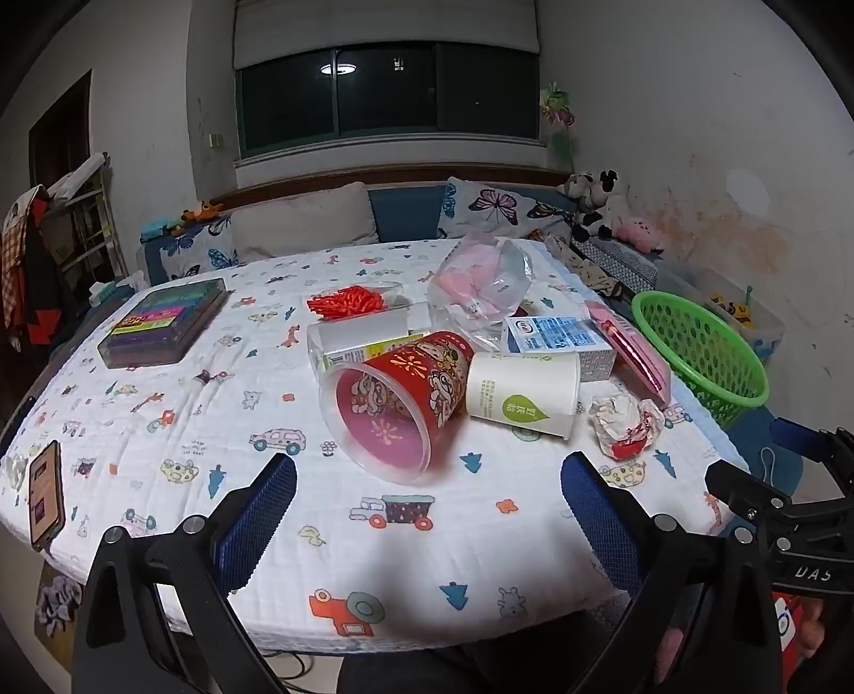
For someone behind the camera facing the same way, is the green basket at (704, 350) on their right-hand side? Format: JSON
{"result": "yes"}
If you cut the picture in two and binned the half without the part of the green basket at (704, 350), which half, right or left, did you bin? Format: JSON
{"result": "left"}
